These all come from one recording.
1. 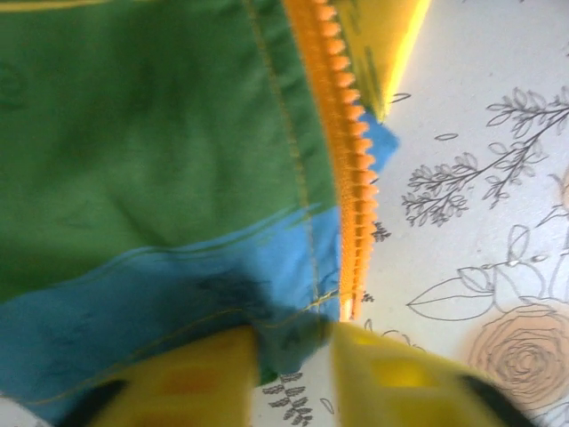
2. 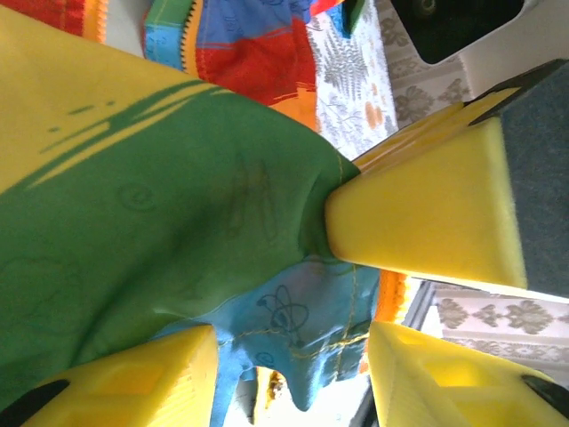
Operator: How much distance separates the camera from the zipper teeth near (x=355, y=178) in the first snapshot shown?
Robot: About 87 millimetres.
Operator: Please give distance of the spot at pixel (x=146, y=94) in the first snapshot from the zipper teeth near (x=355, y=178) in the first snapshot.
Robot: About 54 millimetres.
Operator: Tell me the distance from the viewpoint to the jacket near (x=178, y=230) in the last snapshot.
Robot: About 80 millimetres.
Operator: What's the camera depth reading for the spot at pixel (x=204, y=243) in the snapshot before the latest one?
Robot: About 87 millimetres.
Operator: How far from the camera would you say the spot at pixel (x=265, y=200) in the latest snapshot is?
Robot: About 80 millimetres.
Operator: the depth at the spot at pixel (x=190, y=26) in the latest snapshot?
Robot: About 214 millimetres.
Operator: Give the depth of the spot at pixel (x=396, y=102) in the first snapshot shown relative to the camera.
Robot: About 88 millimetres.
